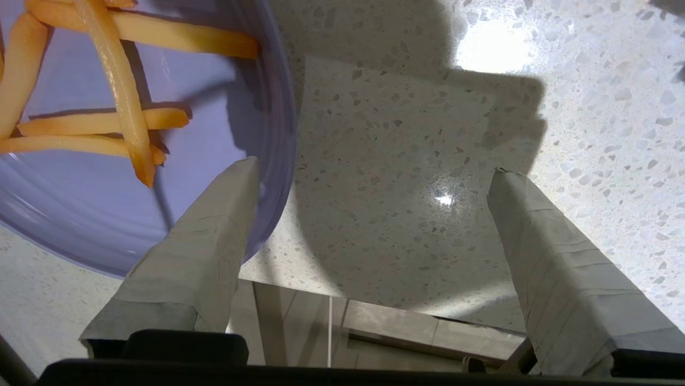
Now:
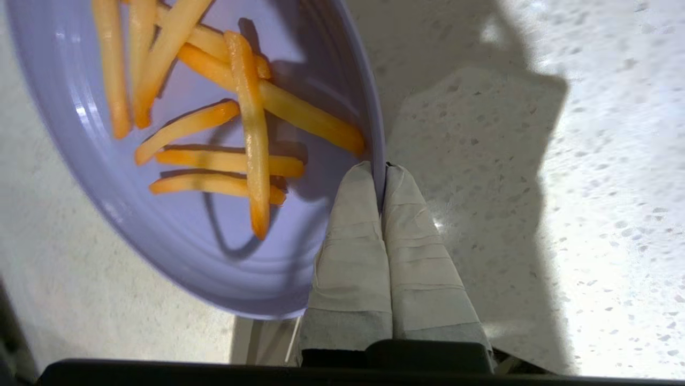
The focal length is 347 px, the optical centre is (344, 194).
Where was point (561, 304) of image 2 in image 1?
hidden
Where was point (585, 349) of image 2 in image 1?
hidden
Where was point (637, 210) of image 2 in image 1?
[588, 154]
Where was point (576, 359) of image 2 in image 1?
hidden
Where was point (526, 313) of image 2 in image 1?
[509, 285]
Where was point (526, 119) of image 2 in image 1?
[442, 86]
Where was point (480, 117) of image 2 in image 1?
[396, 95]
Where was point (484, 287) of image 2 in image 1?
[457, 267]
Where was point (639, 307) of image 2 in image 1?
[622, 255]
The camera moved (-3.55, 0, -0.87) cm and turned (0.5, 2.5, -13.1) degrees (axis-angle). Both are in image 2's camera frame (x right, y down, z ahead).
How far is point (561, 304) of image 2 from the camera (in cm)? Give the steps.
Match in image 1: hidden, so can't triangulate
Estimated depth ≈ 17.6 cm
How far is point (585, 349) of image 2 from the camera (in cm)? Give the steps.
Match in image 1: hidden, so can't triangulate
Estimated depth ≈ 18.5 cm
